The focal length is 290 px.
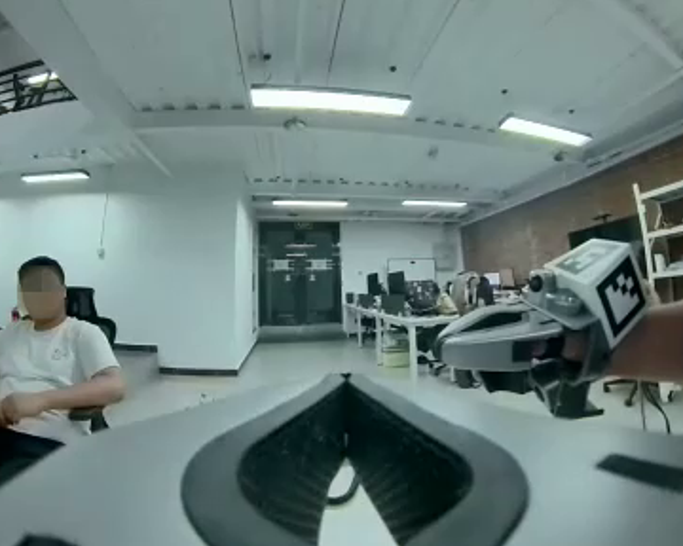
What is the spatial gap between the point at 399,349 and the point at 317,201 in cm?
254.9

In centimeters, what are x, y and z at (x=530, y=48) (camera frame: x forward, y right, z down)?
(162.1, 153.0, -176.3)

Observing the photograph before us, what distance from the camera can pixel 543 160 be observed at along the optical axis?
3.644 metres

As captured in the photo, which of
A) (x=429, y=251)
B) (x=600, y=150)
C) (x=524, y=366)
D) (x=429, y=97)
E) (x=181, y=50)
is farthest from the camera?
(x=429, y=251)

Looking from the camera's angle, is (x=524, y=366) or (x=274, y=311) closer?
(x=524, y=366)

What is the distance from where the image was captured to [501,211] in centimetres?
484.3

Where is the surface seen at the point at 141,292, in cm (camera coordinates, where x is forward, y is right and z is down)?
(340.9, -265.9, 32.1)

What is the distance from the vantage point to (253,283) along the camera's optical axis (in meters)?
4.723

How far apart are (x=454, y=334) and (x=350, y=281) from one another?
4.567m

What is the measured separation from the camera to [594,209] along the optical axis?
3309 mm

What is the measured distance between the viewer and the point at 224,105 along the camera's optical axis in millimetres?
2394

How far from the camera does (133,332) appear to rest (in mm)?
3375

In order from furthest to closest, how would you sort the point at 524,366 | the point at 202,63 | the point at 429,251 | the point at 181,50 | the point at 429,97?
1. the point at 429,251
2. the point at 429,97
3. the point at 202,63
4. the point at 181,50
5. the point at 524,366

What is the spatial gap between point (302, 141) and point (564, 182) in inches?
158.55

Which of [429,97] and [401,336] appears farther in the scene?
[401,336]

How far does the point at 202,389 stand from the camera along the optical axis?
120.38 inches

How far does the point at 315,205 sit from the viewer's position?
4.466 meters

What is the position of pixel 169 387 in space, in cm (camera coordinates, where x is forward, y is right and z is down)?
(299.6, -197.6, 137.3)

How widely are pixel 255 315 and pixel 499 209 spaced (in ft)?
15.550

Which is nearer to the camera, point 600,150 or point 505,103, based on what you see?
point 505,103

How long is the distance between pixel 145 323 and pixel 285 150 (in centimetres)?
295.9

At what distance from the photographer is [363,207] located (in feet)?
15.537

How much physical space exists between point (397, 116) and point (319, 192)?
2.137 meters
